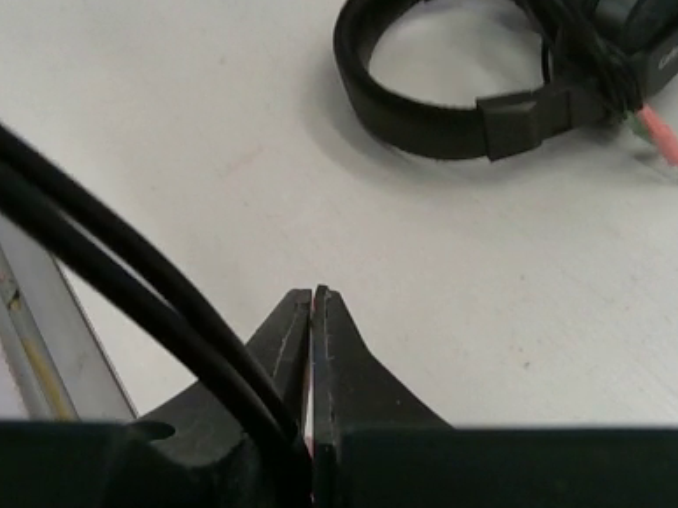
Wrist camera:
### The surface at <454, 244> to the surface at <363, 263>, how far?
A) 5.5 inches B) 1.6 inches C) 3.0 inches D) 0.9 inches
B

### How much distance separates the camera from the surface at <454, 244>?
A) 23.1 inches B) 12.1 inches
B

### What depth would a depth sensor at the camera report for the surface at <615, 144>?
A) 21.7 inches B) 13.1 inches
B

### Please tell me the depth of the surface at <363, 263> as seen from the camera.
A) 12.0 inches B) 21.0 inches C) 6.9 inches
A

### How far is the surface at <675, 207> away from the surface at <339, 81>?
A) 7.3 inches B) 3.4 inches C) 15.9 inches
A

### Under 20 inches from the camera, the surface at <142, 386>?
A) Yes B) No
A

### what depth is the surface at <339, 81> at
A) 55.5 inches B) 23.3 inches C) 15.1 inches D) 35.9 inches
C

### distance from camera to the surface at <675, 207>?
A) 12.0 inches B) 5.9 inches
A

